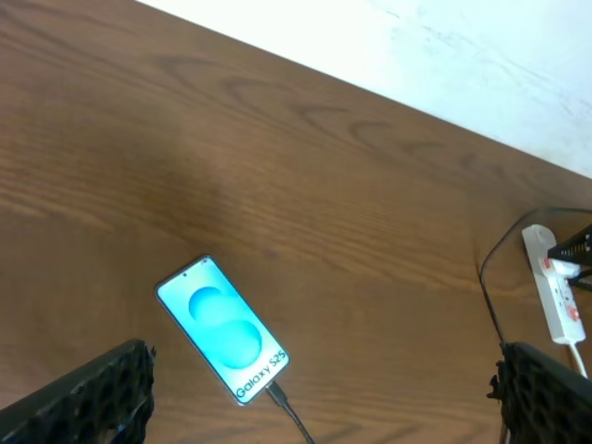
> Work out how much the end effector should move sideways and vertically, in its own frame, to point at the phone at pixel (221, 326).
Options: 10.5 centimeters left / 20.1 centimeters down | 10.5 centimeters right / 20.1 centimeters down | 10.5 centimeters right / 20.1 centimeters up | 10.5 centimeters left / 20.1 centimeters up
10.5 centimeters left / 20.1 centimeters down
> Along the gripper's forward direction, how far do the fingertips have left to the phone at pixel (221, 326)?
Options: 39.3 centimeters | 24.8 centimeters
24.8 centimeters
